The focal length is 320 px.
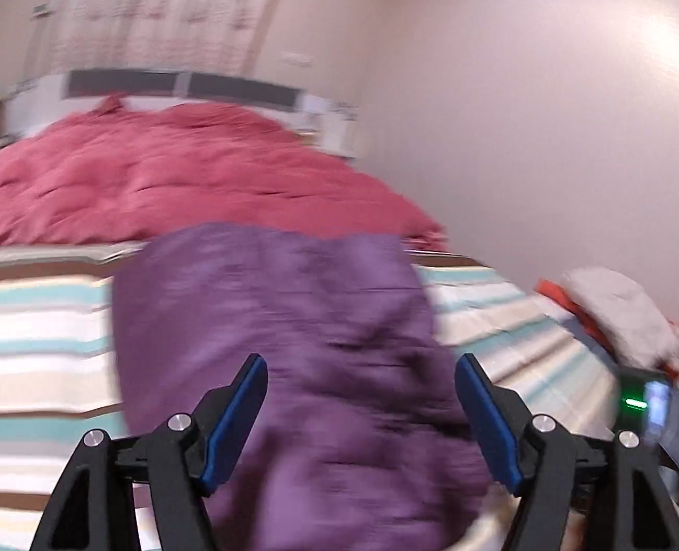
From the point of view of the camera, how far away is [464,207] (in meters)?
1.708

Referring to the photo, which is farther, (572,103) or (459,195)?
(459,195)

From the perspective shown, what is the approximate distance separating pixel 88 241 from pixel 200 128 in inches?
56.36

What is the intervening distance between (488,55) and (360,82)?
4.272ft

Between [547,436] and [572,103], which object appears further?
[572,103]

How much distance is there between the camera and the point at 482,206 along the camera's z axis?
160.7cm

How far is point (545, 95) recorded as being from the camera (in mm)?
1190

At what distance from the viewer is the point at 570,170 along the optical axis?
3.781 feet

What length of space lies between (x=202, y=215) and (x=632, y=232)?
61.05 inches

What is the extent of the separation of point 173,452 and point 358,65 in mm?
2953

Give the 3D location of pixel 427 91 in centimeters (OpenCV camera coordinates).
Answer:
(57.3, -124.7, 186.7)

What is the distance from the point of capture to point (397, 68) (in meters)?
2.079

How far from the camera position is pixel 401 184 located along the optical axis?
2.133m

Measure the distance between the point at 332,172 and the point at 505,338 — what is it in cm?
92.8

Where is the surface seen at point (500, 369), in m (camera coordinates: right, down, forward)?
(0.251, 0.147, 0.445)

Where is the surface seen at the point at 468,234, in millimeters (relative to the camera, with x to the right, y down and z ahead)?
(721, -229, 1693)

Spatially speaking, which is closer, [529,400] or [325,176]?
[529,400]

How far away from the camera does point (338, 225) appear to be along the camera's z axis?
2.876 ft

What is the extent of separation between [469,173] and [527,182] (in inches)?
14.68

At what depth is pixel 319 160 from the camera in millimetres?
1270

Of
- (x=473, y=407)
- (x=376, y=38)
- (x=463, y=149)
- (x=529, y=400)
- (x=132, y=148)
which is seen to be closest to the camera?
(x=473, y=407)

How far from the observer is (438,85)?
1.777m

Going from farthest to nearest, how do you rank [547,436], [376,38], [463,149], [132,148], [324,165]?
[376,38], [463,149], [324,165], [132,148], [547,436]
